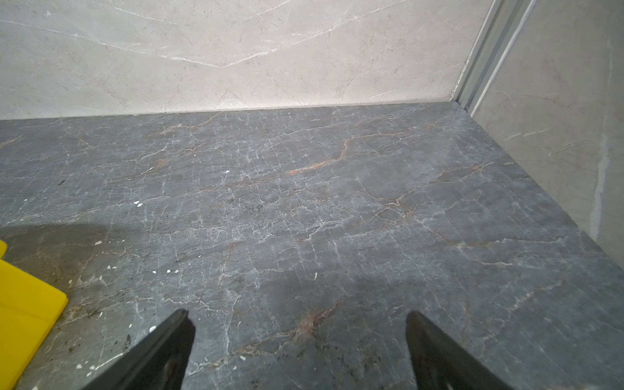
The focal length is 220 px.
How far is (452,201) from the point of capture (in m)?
0.247

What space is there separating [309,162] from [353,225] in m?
0.109

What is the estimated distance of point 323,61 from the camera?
38.6 centimetres

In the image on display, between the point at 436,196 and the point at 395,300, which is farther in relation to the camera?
the point at 436,196

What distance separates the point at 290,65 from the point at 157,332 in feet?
1.335

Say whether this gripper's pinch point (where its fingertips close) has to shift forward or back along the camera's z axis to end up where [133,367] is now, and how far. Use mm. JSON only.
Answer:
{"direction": "back", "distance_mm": 31}

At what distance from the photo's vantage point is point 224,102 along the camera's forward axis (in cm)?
43.4

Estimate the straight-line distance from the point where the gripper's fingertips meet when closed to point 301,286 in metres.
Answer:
0.099

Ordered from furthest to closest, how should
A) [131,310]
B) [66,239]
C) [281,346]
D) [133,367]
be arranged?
[66,239] → [131,310] → [281,346] → [133,367]

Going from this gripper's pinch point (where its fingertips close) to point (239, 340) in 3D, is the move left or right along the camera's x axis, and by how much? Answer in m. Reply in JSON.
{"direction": "left", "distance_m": 0.050}

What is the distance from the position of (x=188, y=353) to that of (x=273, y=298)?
97 mm

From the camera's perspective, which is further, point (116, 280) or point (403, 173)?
point (403, 173)

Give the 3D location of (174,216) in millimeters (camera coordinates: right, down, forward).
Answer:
(-146, 23, 246)

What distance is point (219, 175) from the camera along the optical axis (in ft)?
0.947

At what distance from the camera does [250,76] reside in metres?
0.402

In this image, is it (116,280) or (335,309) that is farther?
(116,280)

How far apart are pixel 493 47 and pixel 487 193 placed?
0.259m

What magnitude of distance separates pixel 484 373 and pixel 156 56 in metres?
0.520

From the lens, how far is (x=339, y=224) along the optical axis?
23.2 cm

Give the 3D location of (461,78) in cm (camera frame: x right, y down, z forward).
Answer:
(28.7, -19.9, 40.0)

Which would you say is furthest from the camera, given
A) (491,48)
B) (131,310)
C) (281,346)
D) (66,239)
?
(491,48)

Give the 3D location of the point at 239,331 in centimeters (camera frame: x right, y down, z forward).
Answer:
(-5.0, 9.9, 17.0)

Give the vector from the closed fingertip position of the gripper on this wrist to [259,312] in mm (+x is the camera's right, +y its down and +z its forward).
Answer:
(-37, 39, 83)

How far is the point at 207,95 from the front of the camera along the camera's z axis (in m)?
0.425

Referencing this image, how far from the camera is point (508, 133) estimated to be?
0.353m

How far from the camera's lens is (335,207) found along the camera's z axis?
0.247 m

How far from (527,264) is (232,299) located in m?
0.264
